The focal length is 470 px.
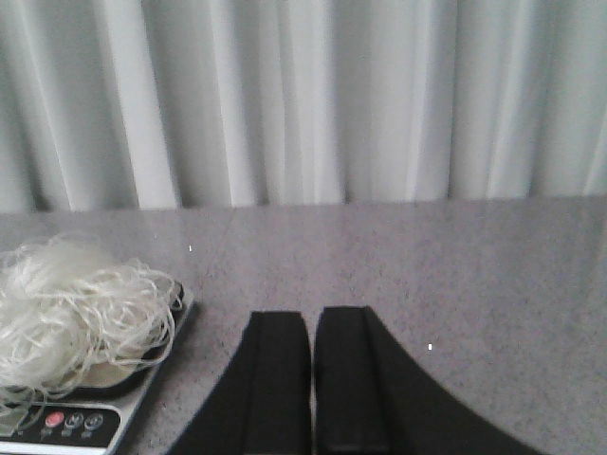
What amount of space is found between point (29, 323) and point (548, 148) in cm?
70.3

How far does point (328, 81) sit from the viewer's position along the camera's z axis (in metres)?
0.673

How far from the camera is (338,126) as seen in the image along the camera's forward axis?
70.5 centimetres

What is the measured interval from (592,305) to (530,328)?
0.265ft

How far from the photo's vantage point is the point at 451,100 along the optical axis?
0.683 m

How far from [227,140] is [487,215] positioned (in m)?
0.397

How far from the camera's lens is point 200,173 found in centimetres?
77.1

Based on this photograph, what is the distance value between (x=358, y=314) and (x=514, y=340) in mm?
382

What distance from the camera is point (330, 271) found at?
21.54 inches

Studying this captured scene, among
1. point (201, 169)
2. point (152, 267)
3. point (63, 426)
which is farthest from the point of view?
point (201, 169)

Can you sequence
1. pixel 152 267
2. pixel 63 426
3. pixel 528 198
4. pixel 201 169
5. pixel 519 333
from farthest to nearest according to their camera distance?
pixel 201 169 > pixel 528 198 > pixel 152 267 > pixel 519 333 > pixel 63 426

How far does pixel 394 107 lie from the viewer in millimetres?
696

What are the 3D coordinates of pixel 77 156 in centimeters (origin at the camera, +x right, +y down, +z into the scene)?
(-35.0, -9.3, 73.7)

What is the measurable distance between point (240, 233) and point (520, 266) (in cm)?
35.4

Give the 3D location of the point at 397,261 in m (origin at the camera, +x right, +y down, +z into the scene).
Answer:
(0.117, 0.054, 0.561)

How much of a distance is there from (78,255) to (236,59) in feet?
1.287

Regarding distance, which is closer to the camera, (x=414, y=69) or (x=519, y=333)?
(x=519, y=333)

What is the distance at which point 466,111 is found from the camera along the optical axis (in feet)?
2.282

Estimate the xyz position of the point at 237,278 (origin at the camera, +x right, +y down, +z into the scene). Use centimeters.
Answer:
(-7.3, 7.2, 54.1)

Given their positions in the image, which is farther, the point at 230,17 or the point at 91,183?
the point at 91,183

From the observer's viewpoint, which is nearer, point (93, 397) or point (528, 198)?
point (93, 397)

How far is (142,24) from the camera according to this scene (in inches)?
25.26

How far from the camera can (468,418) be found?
2.64 inches
